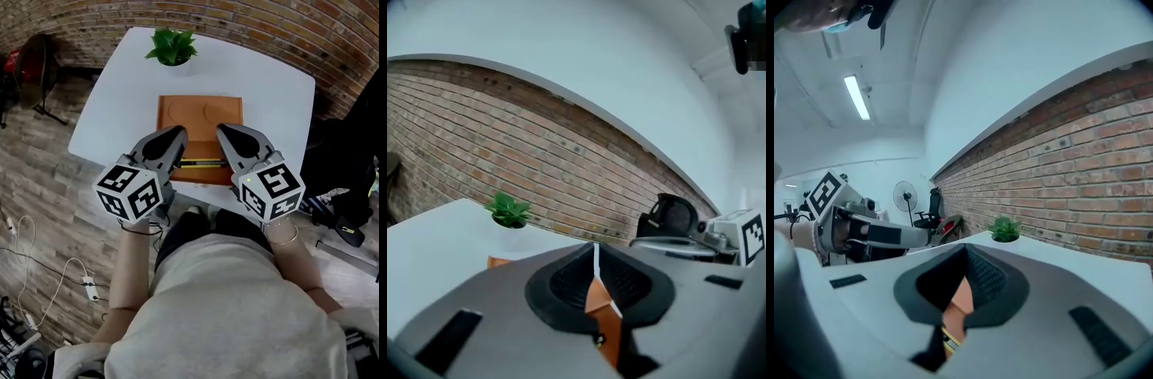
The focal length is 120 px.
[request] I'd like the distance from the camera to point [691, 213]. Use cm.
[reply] approx. 37.2cm
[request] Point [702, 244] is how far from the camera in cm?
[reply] approx. 11.0cm
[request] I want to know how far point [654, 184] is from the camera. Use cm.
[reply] approx. 83.6cm
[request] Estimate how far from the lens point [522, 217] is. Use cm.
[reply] approx. 34.8cm
